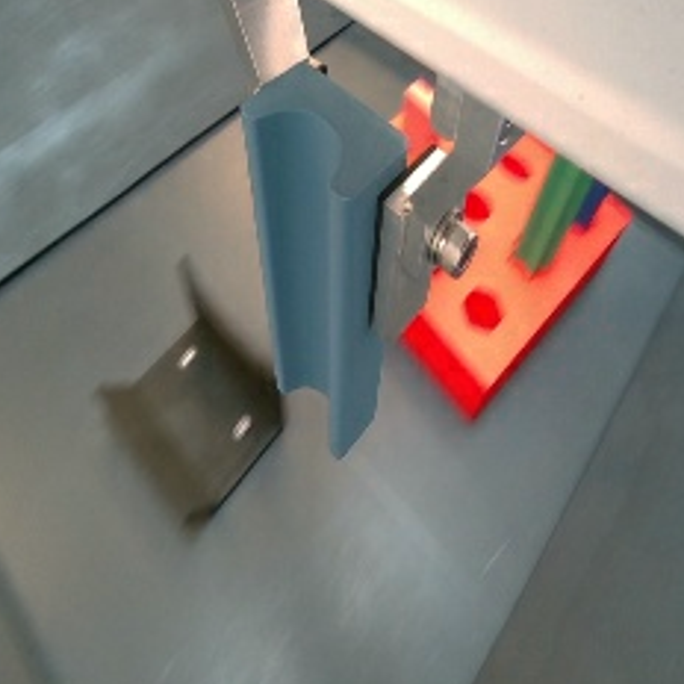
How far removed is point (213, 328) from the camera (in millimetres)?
402

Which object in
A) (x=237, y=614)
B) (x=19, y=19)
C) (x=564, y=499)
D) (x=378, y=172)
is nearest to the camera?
(x=378, y=172)

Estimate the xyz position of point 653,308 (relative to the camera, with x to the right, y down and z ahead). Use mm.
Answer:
(323, -26, 488)

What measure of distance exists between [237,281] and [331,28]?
357 mm

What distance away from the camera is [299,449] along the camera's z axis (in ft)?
1.31

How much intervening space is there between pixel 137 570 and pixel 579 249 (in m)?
0.45

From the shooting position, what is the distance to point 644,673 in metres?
0.28

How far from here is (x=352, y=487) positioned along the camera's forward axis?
38.8cm

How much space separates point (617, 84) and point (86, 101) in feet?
1.81

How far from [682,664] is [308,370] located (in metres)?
0.26

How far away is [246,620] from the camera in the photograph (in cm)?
34.0

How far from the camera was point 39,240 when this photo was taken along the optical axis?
1.516 ft

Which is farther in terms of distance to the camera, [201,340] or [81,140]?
[81,140]

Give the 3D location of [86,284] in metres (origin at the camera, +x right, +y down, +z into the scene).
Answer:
(-0.261, -0.044, 0.457)

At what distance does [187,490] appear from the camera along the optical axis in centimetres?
35.3

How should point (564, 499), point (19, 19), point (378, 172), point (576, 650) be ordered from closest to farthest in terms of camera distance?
point (378, 172)
point (576, 650)
point (564, 499)
point (19, 19)

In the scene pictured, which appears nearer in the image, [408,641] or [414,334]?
[408,641]

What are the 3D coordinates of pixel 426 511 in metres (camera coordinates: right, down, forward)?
(0.069, 0.106, 0.384)

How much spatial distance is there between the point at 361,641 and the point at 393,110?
1.552ft

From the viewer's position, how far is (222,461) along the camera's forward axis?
0.38 meters

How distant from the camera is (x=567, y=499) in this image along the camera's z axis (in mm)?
397

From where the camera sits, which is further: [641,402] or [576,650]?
[641,402]

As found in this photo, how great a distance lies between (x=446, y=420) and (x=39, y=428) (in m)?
0.36
